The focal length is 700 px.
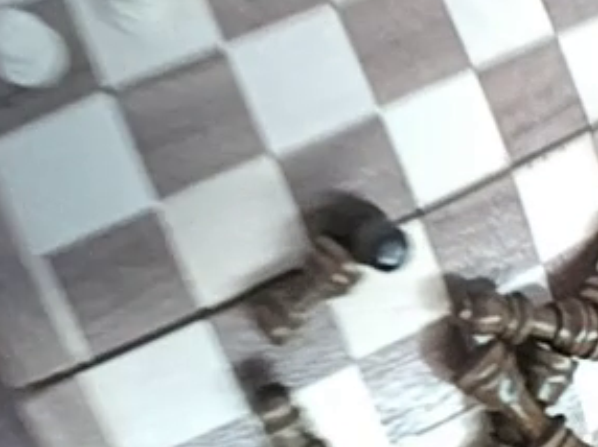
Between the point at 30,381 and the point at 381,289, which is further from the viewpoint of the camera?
the point at 381,289

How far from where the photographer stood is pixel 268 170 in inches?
6.80

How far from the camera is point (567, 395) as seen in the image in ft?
0.65

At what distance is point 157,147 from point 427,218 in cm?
7.2

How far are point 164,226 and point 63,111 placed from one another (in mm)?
37

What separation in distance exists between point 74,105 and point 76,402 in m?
0.07

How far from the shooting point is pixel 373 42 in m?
0.18

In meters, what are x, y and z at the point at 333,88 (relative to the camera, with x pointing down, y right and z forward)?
(-0.034, 0.009, 0.176)

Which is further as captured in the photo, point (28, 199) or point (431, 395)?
point (431, 395)

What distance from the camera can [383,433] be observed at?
18.5 cm

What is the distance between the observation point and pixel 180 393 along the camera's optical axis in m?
0.17

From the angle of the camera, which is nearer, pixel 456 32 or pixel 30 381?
pixel 30 381

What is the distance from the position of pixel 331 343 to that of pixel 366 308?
0.01 meters

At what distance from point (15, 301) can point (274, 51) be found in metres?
0.09

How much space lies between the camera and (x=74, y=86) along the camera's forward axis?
160 mm

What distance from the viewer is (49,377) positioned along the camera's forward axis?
162 mm

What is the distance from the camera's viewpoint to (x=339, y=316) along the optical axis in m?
0.18

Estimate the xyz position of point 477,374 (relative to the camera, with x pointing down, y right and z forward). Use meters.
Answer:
(0.038, 0.046, 0.173)

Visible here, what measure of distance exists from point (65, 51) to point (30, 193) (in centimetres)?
3.5

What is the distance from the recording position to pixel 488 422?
0.19 meters

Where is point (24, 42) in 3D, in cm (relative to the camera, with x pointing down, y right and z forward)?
(-4.1, -6.3, 14.9)
